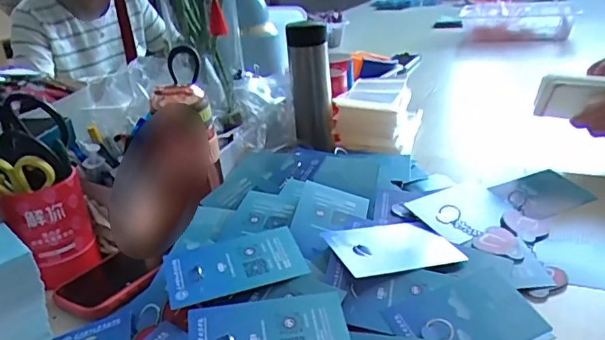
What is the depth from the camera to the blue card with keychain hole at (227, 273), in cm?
52.9
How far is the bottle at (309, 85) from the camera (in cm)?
88.2
